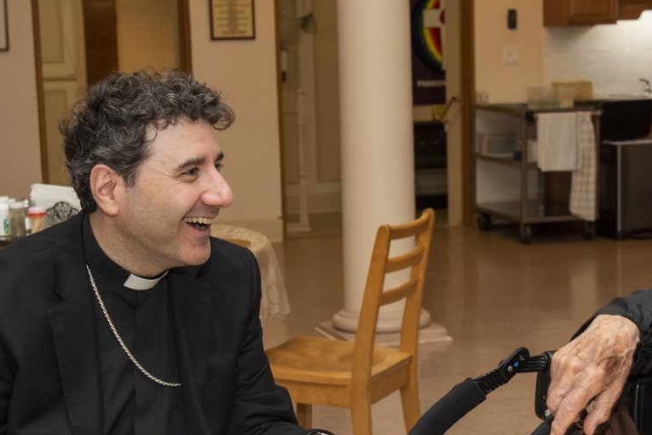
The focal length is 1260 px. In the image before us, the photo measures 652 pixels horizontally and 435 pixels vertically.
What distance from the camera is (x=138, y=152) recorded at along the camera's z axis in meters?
2.08

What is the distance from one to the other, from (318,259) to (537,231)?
2033 millimetres

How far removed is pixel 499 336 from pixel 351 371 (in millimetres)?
2622

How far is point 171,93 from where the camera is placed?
2105 mm

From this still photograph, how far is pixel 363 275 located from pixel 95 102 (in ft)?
13.9

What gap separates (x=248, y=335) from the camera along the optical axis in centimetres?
226

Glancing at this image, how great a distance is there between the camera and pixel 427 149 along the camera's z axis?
11574mm

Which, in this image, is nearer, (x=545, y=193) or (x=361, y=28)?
(x=361, y=28)

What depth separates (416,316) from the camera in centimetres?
406

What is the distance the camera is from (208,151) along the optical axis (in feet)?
7.00

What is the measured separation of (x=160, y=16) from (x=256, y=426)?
11.1m

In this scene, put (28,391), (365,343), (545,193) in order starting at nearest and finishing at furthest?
(28,391)
(365,343)
(545,193)

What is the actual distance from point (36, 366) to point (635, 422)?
98cm

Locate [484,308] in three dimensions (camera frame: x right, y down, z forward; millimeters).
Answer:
(891, 510, 7074)

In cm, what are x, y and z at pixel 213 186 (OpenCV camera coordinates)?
(-19, -5, 211)

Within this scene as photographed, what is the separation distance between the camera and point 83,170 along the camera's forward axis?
2120mm

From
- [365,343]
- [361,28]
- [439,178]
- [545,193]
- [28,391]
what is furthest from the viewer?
[439,178]

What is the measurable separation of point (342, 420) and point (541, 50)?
5.89 m

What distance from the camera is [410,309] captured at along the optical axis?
13.4ft

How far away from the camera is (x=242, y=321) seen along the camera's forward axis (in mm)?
2243

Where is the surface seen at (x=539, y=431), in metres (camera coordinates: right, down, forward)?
(0.35, 0.35, 2.05)

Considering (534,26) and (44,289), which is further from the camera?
(534,26)

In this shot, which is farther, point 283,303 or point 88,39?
point 88,39
